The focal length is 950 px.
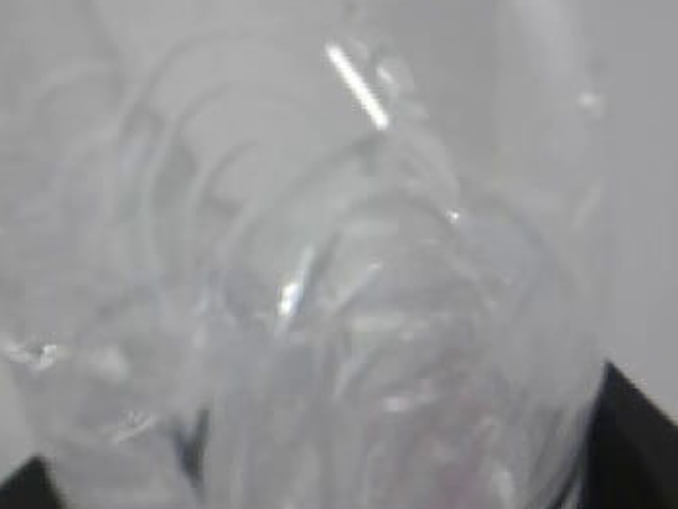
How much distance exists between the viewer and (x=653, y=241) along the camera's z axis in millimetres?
325

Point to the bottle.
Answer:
[269, 261]

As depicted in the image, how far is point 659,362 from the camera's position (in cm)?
32.2

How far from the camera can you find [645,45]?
0.33 meters

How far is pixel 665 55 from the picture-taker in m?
0.33

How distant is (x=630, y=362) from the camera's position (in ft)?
1.07
